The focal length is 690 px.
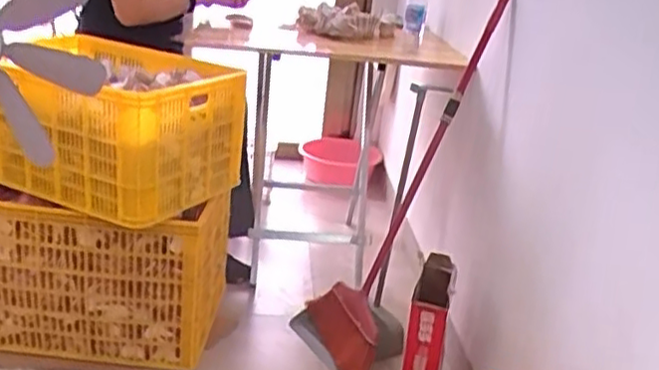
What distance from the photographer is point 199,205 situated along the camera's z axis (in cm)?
168.4

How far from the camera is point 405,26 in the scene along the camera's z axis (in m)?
2.447

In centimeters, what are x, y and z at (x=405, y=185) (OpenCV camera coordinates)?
(24.8, 0.2, 225.6)

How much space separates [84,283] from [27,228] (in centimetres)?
18.7

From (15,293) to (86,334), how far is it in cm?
19.2

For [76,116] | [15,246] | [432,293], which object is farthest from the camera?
[432,293]

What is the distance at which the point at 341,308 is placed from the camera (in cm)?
201.0

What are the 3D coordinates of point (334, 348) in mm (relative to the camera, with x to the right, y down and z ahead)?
(16, 471, 1999)

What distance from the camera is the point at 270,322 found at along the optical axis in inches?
82.88

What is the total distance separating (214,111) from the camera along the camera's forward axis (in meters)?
1.592

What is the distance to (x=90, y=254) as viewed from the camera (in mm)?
1600

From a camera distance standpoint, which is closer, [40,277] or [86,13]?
[40,277]

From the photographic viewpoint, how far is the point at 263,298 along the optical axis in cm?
230.1

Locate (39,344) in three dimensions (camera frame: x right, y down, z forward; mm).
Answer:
(-706, 389, 1681)

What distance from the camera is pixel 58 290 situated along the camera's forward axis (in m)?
1.634

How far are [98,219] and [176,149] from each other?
0.757 ft

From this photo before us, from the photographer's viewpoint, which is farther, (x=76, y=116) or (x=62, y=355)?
(x=62, y=355)

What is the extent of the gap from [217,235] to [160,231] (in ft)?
1.185

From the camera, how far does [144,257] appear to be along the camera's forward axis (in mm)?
1602

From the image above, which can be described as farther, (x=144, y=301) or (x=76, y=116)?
(x=144, y=301)

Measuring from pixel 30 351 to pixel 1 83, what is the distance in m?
0.861

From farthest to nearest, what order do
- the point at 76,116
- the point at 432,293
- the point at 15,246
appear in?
1. the point at 432,293
2. the point at 15,246
3. the point at 76,116

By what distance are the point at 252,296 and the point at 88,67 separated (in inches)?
53.25
